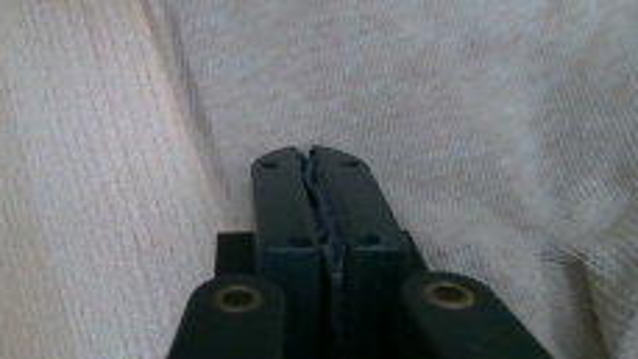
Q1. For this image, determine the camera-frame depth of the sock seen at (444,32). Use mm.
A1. 120 mm.

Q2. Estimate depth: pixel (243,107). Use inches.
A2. 4.6 in.

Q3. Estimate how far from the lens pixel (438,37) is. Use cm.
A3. 11.9 cm.

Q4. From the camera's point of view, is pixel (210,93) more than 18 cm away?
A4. No.

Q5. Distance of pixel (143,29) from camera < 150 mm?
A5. Yes.

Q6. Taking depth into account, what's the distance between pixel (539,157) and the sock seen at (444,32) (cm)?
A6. 3.0 cm.

